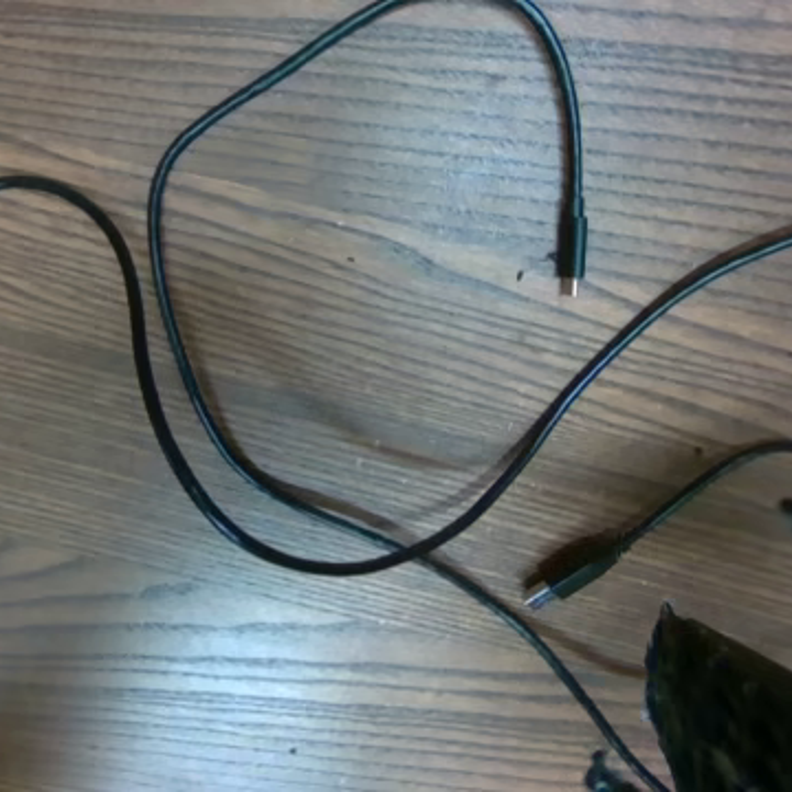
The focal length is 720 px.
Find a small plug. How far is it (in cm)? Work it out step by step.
Location: (577, 564)
Endpoints: (526, 596), (614, 541)
Apparent size = √((614 − 526)² + (596 − 541)²) = 104 px
Real size ≈ 4.2 cm
Depth = focal length × real size / apparent size = 720 × 4.2 / 104 = 29.1 cm
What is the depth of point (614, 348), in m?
0.276
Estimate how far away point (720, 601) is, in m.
0.302
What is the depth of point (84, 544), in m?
0.304
